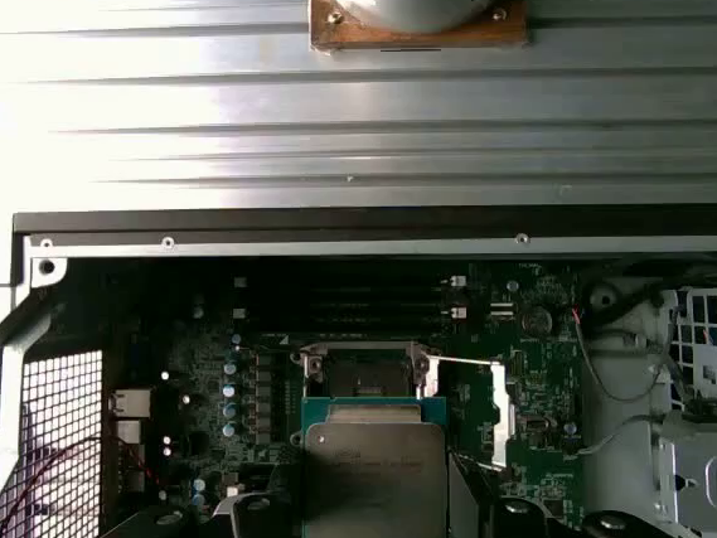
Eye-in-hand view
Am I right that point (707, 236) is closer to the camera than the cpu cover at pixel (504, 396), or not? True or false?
true
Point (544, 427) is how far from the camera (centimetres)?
I'd estimate 33.1 cm.
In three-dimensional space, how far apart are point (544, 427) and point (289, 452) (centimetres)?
~23.5 cm
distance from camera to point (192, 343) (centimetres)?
Close to 33.8 cm.
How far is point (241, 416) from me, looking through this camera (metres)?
About 0.334 m.
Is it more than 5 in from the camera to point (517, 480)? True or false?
true
